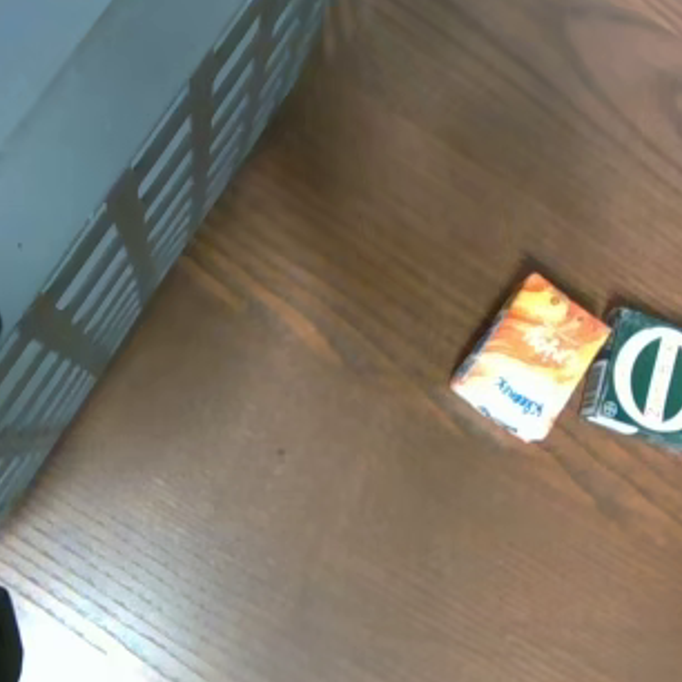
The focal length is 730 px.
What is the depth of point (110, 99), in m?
0.179
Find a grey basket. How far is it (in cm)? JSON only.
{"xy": [67, 181], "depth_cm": 17.5}
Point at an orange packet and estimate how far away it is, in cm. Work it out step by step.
Position in the image: (522, 371)
Opposite edges: (491, 417), (572, 304)
Size in the image = √((572 − 491)² + (417 − 304)²) = 139 px
Real size ≈ 7.3 cm
Depth = focal length × real size / size in the image = 730 × 7.3 / 139 = 38.3 cm
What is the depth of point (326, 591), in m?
0.370
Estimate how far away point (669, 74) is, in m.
0.443
